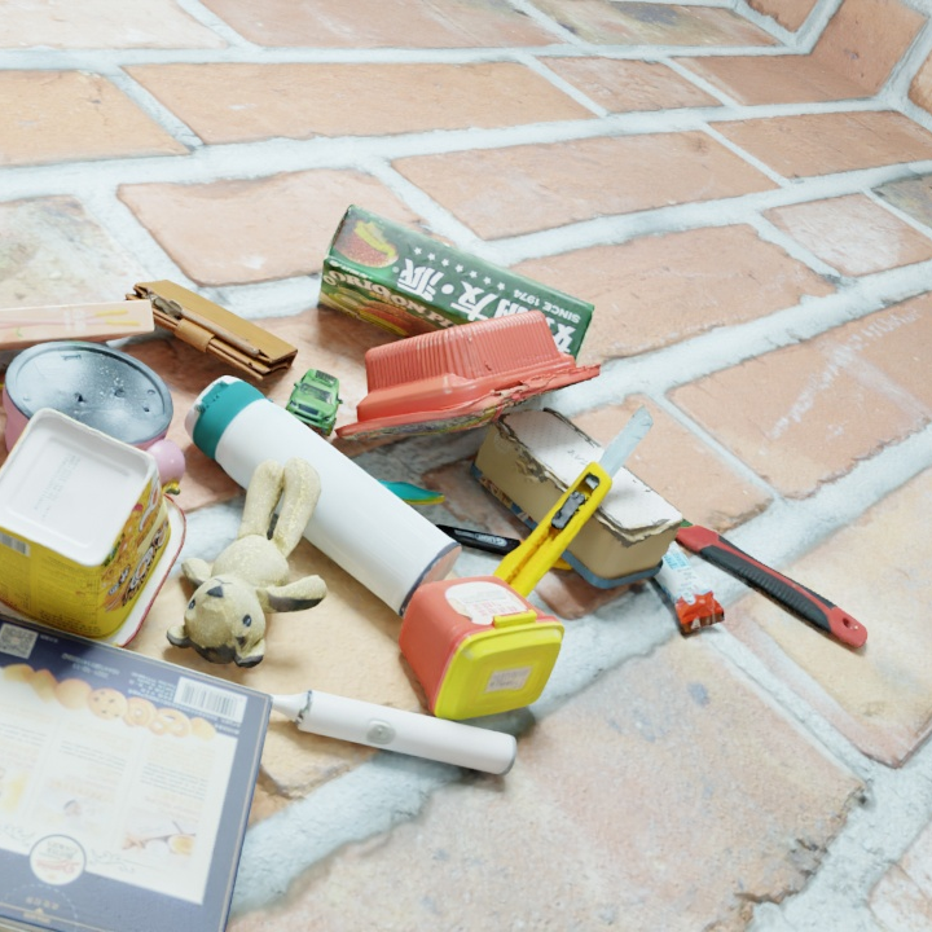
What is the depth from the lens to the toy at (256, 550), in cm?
78.2
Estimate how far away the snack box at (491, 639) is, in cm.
80.1
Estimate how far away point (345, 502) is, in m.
0.83
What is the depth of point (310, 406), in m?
0.95
